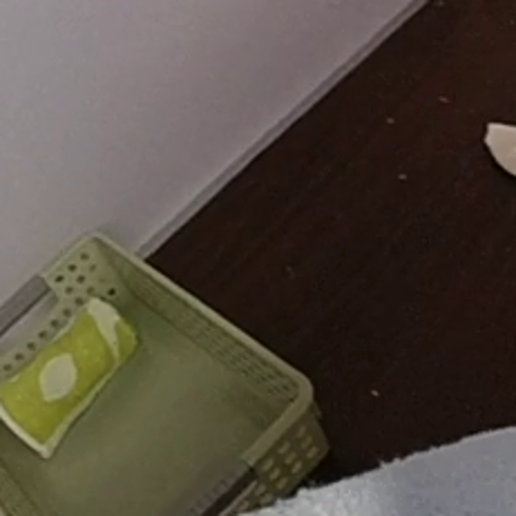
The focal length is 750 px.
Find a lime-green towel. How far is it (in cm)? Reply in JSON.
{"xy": [48, 394], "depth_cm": 59.7}
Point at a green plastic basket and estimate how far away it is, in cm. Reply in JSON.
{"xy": [202, 432], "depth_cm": 56.2}
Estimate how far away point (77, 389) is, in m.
0.606
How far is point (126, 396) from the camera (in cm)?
61.5
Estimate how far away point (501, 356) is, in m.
0.501
